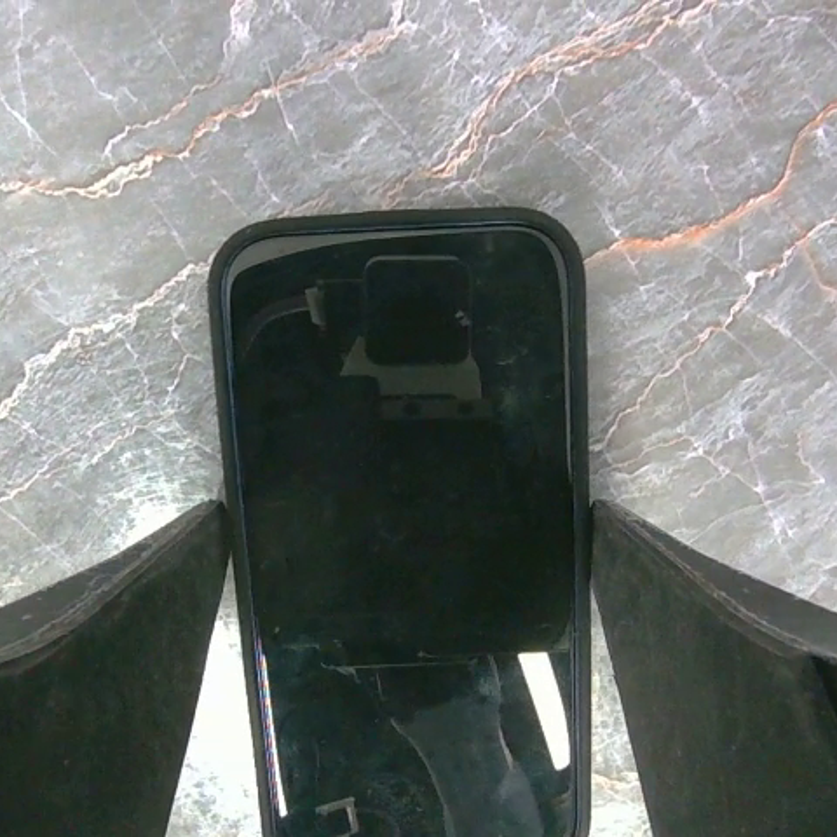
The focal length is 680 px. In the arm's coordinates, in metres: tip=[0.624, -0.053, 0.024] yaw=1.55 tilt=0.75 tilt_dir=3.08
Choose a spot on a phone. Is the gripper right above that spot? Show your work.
Phone: pixel (403, 525)
Going straight down, the gripper lands at: (406, 515)
Offset right in the picture ≈ -0.001 m
Offset up in the picture ≈ -0.002 m
Picture right, in the arm's axes = (cos(yaw), sin(yaw)) = (cos(1.55), sin(1.55)) = (0.021, 1.000)
Picture up, in the arm's axes = (-sin(yaw), cos(yaw)) = (-1.000, 0.021)
Move = offset right * picture right + offset up * picture up = -0.001 * (0.021, 1.000) + (-0.002) * (-1.000, 0.021) = (0.002, -0.001) m
New position = tip + move = (0.624, -0.053) + (0.002, -0.001) = (0.626, -0.054) m
Length of the move = sqrt(0.002^2 + (-0.001)^2) = 0.002 m
Lined up (within 0.02 m)? 0.002 < 0.02, so yes
